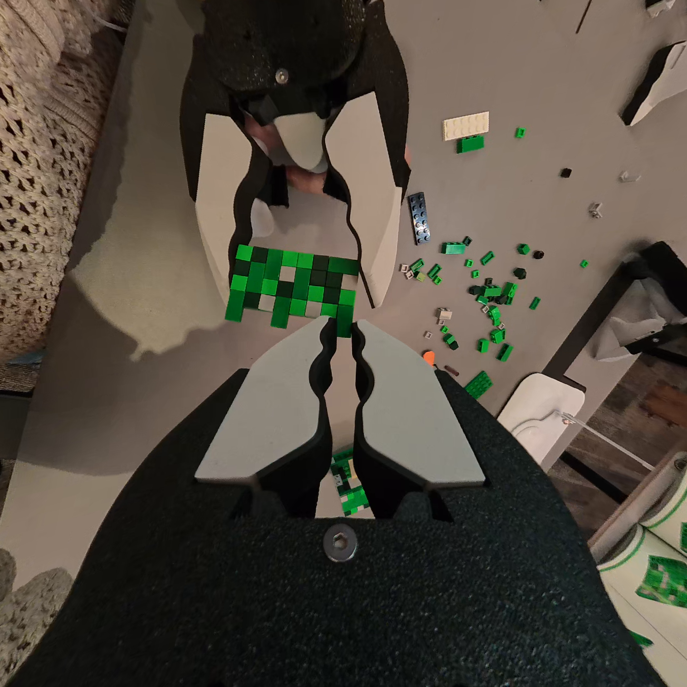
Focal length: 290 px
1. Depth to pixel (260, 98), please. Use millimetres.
Around 134 millimetres.
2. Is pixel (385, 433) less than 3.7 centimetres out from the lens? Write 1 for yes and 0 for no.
0
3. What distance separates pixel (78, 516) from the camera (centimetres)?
Around 31.2 centimetres.
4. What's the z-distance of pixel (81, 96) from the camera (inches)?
Around 8.1 inches.
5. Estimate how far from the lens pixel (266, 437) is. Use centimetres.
Around 7.2 centimetres.
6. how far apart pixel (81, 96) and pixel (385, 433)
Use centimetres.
Around 31.2 centimetres.
